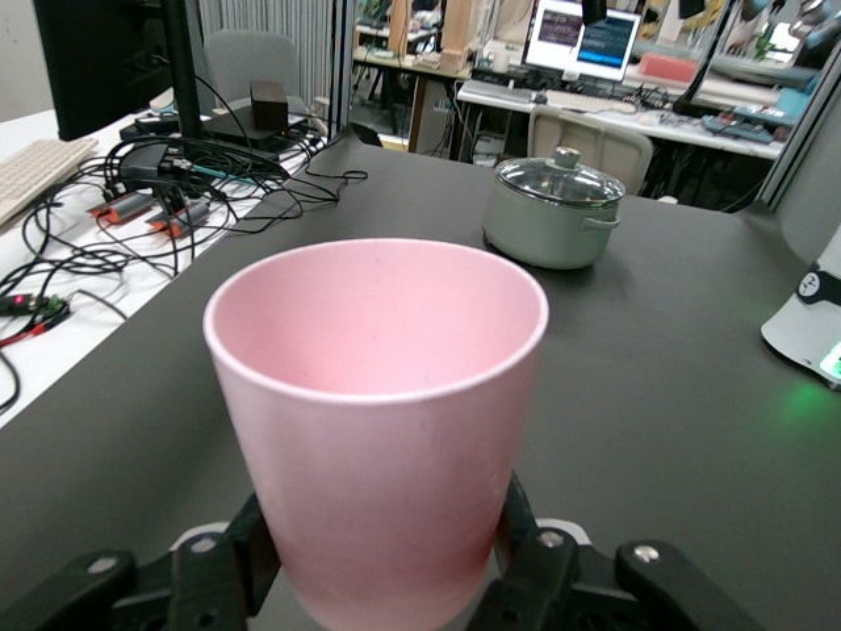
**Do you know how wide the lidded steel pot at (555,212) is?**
approximately 23.1 cm

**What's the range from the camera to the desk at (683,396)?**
approximately 69.2 cm

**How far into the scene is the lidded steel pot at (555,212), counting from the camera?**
approximately 85.7 cm

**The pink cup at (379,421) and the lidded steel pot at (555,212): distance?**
approximately 83.0 cm

